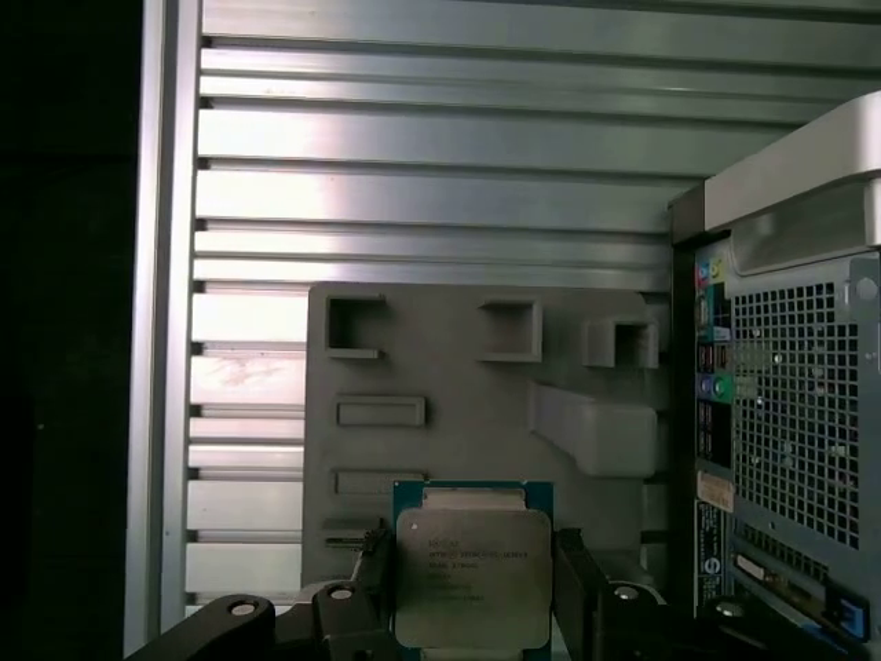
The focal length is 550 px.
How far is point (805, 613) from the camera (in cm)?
25.9
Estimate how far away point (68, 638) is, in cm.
113.9
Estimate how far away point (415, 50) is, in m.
0.359
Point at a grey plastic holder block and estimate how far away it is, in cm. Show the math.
Pixel: (610, 439)
Endpoints: (585, 473), (600, 402)
Size in the image = √((600 − 585)² + (473 − 402)²) = 73 px
Real size ≈ 2.9 cm
Depth = focal length × real size / size in the image = 550 × 2.9 / 73 = 21.8 cm
